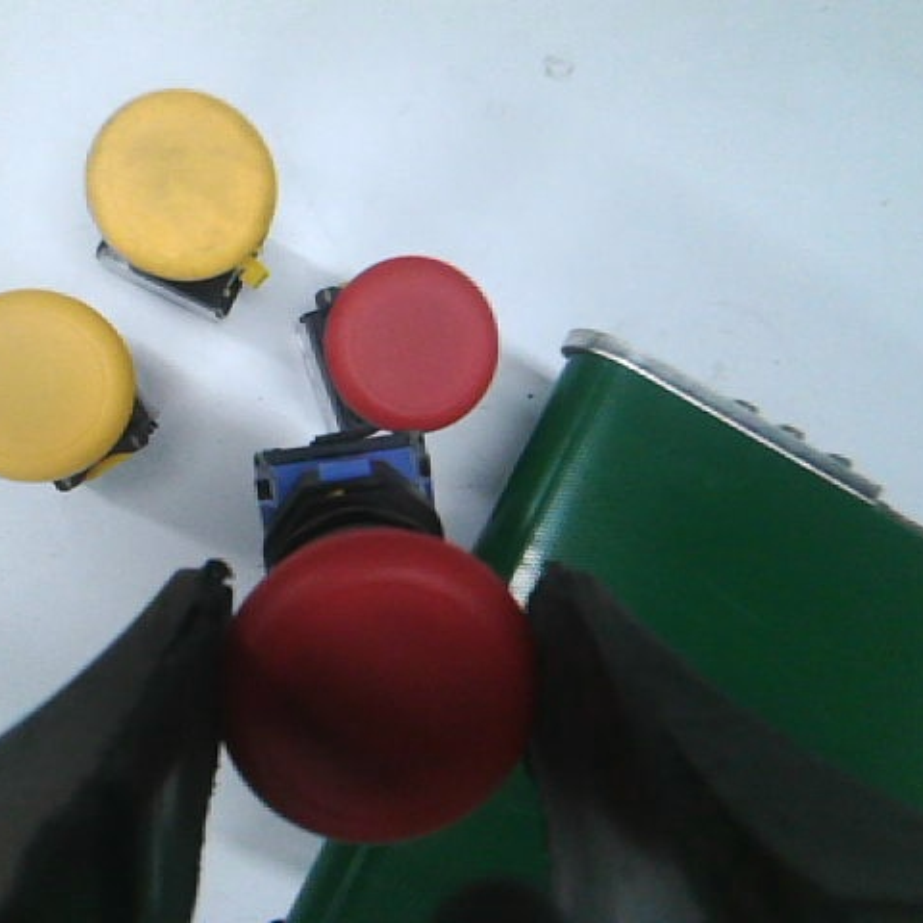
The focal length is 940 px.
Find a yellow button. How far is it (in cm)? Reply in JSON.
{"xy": [179, 164], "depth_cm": 19.5}
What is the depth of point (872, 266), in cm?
31.0
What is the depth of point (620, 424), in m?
0.216
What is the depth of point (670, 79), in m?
0.297
